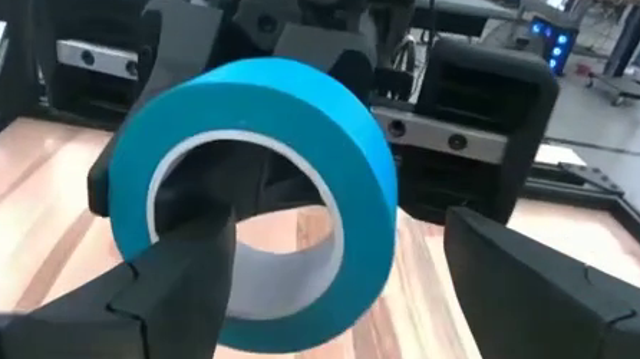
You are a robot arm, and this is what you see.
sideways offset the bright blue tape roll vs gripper 0.017 meters to the left
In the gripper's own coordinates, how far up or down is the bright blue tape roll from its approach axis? 0.032 meters up
